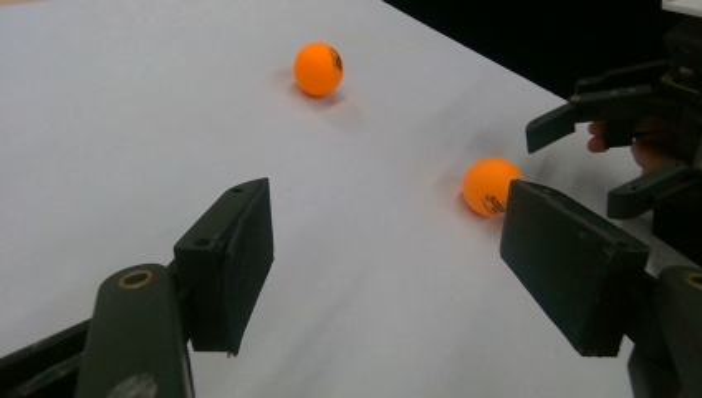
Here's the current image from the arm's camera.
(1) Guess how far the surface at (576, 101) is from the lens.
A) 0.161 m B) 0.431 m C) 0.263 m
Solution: C) 0.263 m
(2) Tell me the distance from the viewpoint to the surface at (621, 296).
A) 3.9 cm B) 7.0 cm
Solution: B) 7.0 cm
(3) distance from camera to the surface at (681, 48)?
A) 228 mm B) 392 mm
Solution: A) 228 mm
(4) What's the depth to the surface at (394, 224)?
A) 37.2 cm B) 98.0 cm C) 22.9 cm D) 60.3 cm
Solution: C) 22.9 cm
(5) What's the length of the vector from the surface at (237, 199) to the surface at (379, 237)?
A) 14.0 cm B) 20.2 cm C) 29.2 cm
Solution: A) 14.0 cm
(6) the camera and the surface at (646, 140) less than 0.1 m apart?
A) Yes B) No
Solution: B) No
